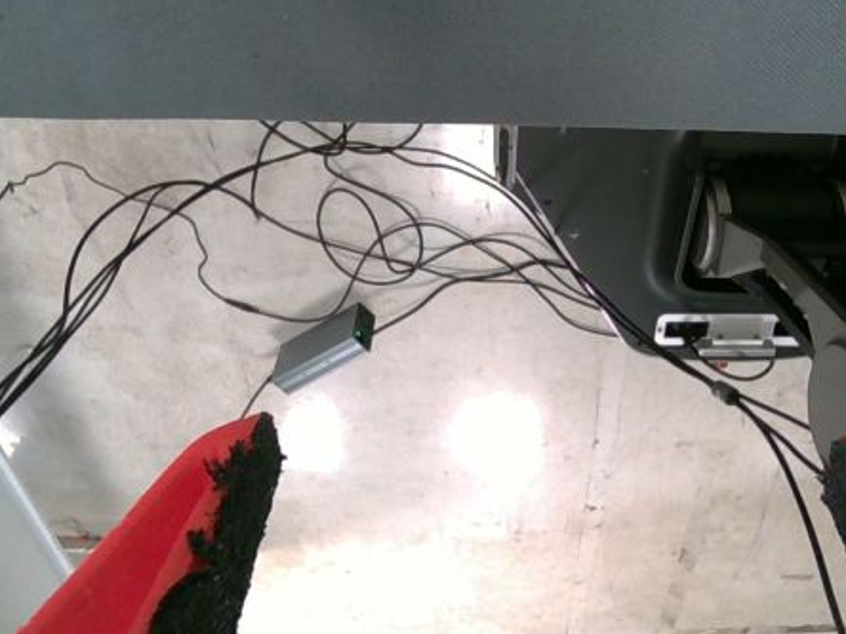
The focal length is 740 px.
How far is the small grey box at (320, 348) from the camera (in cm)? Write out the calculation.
Real span ≈ 23.7 cm
Edges: (269, 377), (374, 319)
Span in the image = √((374 − 269)² + (377 − 319)²) = 120 px
Distance = focal length × real span / span in the image = 740 × 23.7 / 120 = 146.2 cm
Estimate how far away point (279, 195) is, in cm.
129.3
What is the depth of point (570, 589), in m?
2.14
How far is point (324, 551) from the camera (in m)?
2.02
